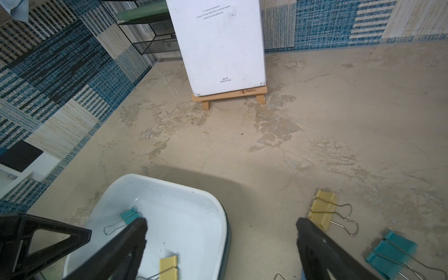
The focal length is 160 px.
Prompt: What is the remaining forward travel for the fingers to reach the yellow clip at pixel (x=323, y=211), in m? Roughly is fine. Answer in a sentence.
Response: Ignoring sideways offset, the yellow clip at pixel (x=323, y=211) is ahead of the fingertips along the tool axis by 0.10 m.

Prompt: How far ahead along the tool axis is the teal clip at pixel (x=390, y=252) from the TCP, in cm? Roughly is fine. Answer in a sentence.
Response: Measured along the approach axis, the fingertips are short of the teal clip at pixel (x=390, y=252) by 6 cm.

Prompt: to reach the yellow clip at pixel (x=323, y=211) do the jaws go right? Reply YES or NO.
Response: YES.

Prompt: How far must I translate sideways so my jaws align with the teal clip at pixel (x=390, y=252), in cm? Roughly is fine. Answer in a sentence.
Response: Taken left-right from the claw, the teal clip at pixel (x=390, y=252) is located 21 cm right.

